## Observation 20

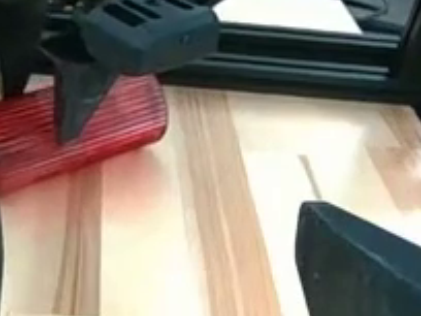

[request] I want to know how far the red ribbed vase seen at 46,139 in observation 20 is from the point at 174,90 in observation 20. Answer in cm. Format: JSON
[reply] {"answer_cm": 14.9}
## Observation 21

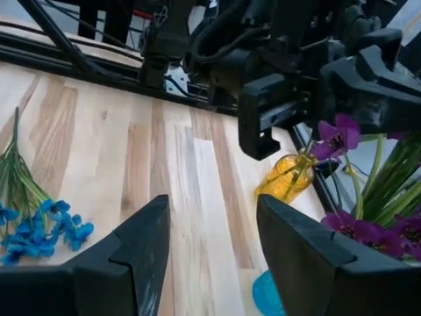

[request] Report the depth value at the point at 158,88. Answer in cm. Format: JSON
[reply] {"answer_cm": 61.3}
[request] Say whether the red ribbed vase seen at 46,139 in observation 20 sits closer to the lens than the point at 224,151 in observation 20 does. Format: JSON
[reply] {"answer": true}
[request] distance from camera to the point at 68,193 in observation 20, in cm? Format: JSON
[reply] {"answer_cm": 38.1}
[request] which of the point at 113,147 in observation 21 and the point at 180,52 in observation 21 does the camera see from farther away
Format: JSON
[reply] {"answer": "point at 180,52 in observation 21"}
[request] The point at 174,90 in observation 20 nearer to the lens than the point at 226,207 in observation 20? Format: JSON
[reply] {"answer": false}
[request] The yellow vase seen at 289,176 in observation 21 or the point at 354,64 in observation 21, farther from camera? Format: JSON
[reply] {"answer": "yellow vase seen at 289,176 in observation 21"}
